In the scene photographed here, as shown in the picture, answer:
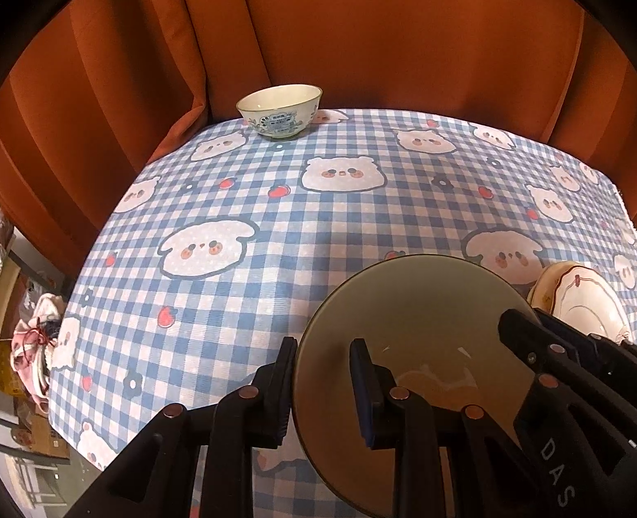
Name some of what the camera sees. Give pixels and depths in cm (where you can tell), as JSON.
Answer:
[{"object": "olive-green bowl", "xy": [418, 309], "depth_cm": 12.7}, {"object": "orange curtain", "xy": [361, 46]}, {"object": "small patterned bowl", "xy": [280, 110], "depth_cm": 28.2}, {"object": "pink plate", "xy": [582, 304]}]

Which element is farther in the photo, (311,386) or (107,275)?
(107,275)

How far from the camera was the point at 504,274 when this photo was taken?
0.204 metres

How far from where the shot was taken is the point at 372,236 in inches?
9.41

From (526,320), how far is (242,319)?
201 millimetres

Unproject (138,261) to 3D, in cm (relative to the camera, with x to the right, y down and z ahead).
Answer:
(-21.9, -0.2, 25.0)

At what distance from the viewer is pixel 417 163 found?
0.306 metres

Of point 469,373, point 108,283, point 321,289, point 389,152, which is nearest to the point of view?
point 469,373

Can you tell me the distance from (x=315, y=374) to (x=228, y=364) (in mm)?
110

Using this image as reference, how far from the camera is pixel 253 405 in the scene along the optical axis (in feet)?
0.220

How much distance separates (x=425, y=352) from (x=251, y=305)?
14.3cm

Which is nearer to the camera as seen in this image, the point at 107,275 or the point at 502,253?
the point at 502,253

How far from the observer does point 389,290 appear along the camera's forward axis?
125mm

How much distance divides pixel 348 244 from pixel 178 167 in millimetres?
320

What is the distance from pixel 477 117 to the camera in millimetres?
380

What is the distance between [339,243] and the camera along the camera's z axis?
0.780ft

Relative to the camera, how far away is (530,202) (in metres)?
0.263

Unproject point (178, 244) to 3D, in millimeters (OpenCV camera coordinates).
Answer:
(-159, -19, 256)
